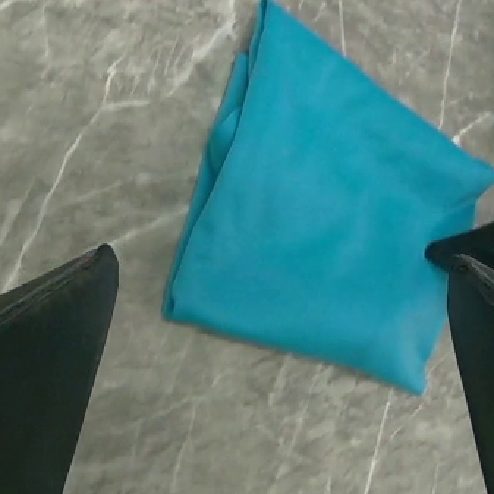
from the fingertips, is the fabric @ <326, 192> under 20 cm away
Nope.
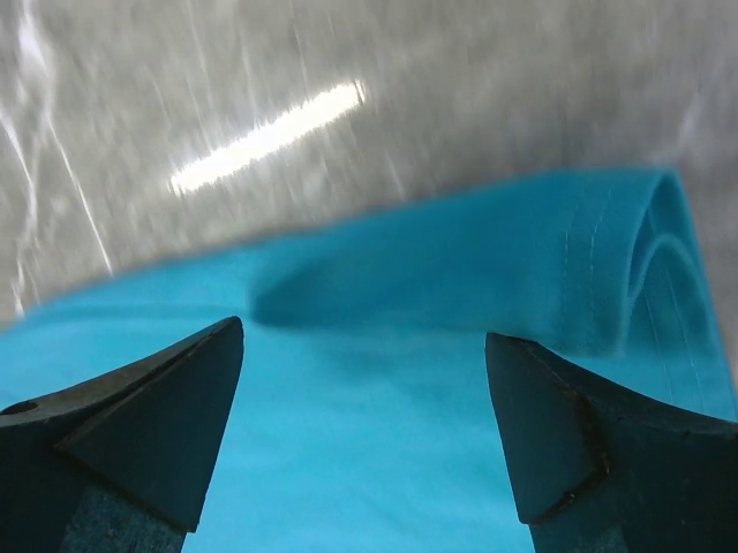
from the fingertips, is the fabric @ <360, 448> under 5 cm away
Nope.
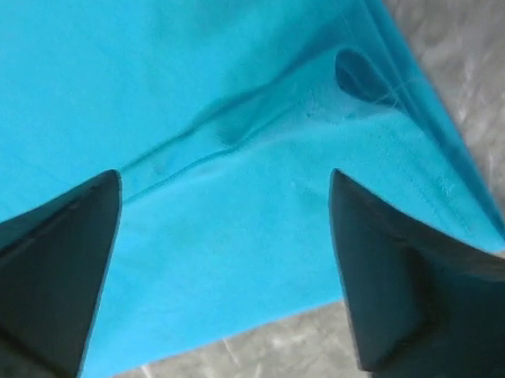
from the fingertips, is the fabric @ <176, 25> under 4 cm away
Nope.
